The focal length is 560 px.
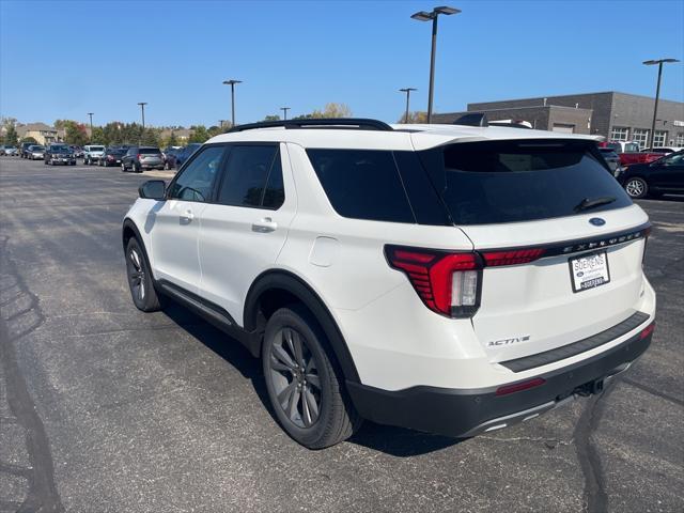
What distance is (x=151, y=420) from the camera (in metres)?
3.54

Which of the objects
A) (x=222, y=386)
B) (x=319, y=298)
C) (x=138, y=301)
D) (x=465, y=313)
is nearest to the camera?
(x=465, y=313)

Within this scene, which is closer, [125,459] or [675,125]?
[125,459]

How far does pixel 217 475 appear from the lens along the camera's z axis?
2963 mm

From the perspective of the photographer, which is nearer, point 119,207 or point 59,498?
point 59,498

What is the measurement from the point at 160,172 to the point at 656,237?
97.9 ft

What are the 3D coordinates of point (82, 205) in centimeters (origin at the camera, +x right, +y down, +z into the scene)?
(-745, -146, 1611)

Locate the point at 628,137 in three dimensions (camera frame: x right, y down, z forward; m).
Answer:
(31.29, -12.99, 61.06)

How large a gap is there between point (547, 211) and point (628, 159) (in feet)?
86.7

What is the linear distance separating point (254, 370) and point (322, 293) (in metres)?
1.75

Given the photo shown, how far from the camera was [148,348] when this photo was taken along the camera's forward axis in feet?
15.6

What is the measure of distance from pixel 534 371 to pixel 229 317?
2.10 meters

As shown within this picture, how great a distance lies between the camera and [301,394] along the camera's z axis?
3227 millimetres

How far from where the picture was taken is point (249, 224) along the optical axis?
3.54 m

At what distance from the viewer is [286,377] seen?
3369mm

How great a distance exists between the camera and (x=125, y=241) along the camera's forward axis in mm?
5969

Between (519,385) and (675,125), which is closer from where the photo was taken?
(519,385)

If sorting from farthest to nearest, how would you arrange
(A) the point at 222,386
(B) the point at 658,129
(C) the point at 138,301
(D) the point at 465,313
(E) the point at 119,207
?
(B) the point at 658,129, (E) the point at 119,207, (C) the point at 138,301, (A) the point at 222,386, (D) the point at 465,313

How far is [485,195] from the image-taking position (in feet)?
8.37

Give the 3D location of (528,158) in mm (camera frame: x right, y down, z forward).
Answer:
(940, -493, 2822)

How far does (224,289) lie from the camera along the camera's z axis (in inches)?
152

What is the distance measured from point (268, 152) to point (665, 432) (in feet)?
9.91

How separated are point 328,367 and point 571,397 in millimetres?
1222
